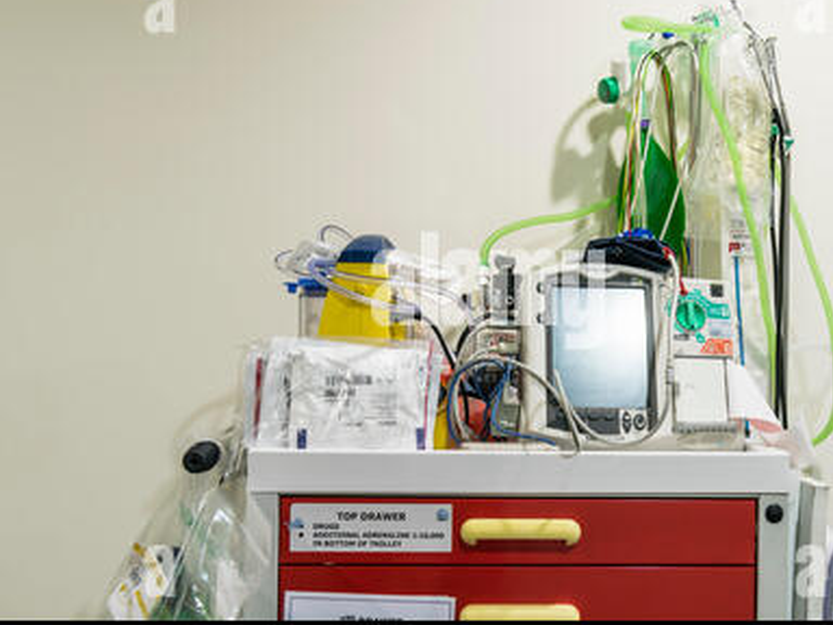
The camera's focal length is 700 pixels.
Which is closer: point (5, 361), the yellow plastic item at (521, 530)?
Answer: The yellow plastic item at (521, 530).
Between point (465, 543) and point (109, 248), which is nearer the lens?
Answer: Point (465, 543).
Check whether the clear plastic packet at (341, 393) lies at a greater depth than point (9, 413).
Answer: Nope.
